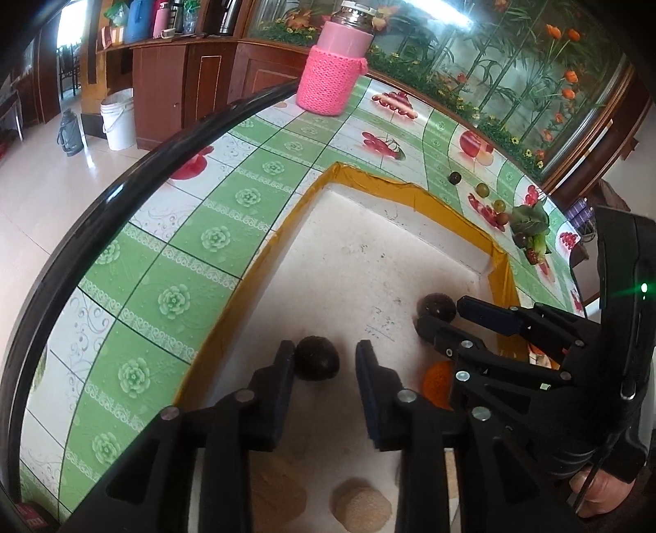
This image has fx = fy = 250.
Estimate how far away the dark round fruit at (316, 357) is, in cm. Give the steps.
True span: about 2.2 cm
Opposite edges: (315, 336), (319, 381)
Apparent span = sqrt((319 - 315)^2 + (381 - 336)^2) = 45 px
Distance from the camera = focal length * true span / apparent span = 250 * 2.2 / 45 = 12.2 cm
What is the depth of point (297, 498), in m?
0.092
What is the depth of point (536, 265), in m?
0.324
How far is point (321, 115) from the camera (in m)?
0.304
